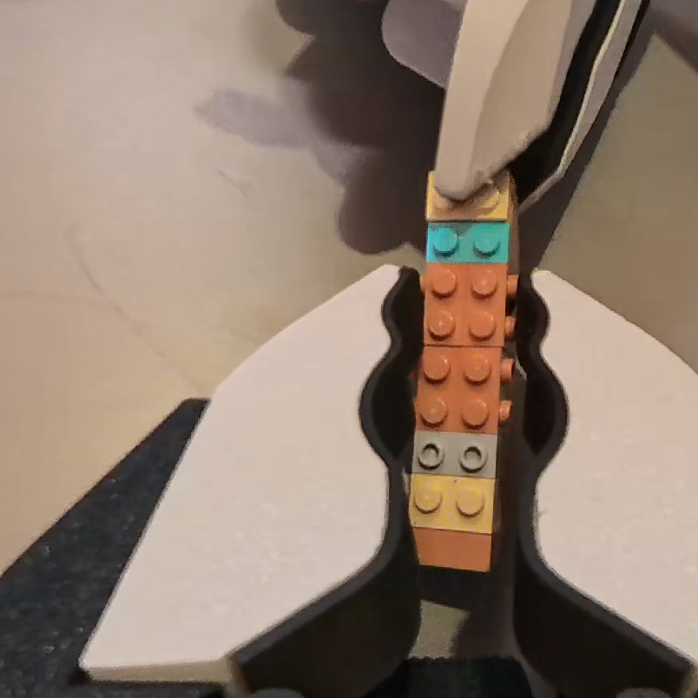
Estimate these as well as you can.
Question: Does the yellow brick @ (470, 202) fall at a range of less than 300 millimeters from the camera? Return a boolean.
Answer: True

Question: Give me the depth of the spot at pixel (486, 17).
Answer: 111 millimeters

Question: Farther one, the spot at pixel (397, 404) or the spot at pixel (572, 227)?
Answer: The spot at pixel (572, 227)

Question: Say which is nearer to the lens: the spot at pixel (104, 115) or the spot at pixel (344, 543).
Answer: The spot at pixel (344, 543)

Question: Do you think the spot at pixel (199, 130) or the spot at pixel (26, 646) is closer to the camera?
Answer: The spot at pixel (26, 646)

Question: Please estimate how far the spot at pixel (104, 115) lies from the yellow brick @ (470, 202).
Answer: 101 millimeters

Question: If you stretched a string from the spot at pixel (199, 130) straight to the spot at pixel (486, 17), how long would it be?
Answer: 94 millimeters

